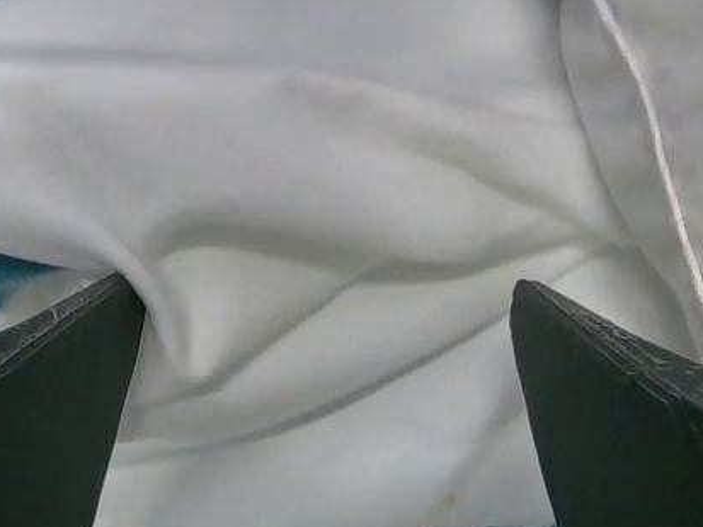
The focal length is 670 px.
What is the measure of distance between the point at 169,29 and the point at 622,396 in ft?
0.39

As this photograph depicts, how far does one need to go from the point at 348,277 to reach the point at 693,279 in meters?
0.08

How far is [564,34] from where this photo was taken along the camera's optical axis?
16.7 centimetres

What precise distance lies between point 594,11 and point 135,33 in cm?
10.2

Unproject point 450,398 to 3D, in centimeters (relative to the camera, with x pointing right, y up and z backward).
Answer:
(2.7, -3.7, -18.8)

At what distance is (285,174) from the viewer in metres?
0.14

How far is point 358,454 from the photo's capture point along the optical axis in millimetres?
187

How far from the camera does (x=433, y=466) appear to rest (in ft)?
0.60

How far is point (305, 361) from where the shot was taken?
0.17m

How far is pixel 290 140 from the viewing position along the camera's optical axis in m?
0.14

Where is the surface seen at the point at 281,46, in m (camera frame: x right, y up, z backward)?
(-0.016, 0.051, -0.153)

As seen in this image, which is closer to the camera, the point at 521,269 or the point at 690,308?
the point at 690,308

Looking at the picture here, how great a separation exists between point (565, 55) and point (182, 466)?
0.15 m

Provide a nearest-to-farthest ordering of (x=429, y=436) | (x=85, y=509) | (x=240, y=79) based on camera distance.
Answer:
(x=85, y=509) → (x=240, y=79) → (x=429, y=436)

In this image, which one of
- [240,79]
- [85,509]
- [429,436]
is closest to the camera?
[85,509]

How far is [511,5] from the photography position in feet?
0.59

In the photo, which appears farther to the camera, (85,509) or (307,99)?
(307,99)

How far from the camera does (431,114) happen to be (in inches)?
6.13

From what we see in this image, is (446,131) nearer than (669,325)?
Yes

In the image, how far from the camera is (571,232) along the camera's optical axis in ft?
0.60

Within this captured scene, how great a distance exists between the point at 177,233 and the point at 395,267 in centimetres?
6.3

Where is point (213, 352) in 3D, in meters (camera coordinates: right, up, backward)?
(-0.030, -0.020, -0.148)

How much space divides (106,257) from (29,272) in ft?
0.08
